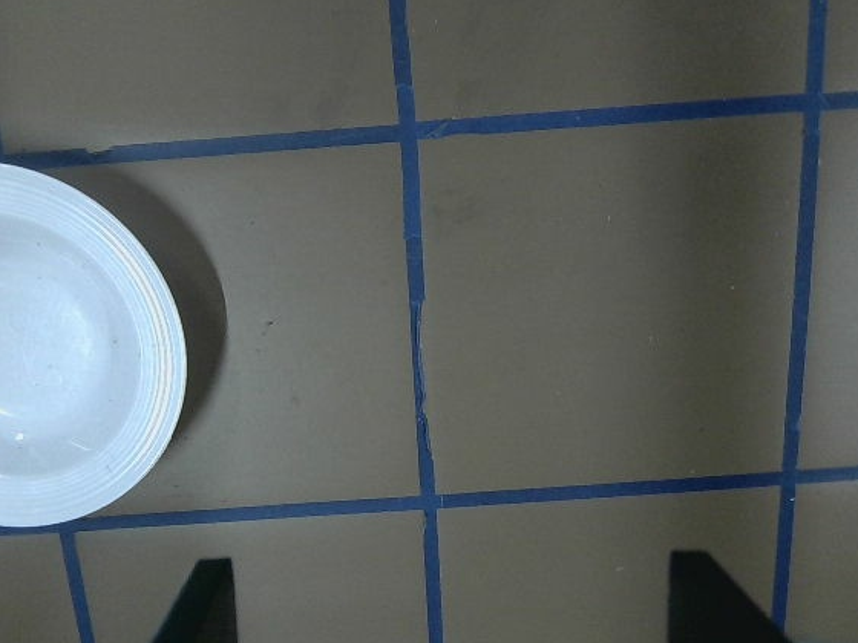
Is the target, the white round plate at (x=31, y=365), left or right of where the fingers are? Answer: Left.
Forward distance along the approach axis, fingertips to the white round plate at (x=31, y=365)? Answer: ~28.2 cm.
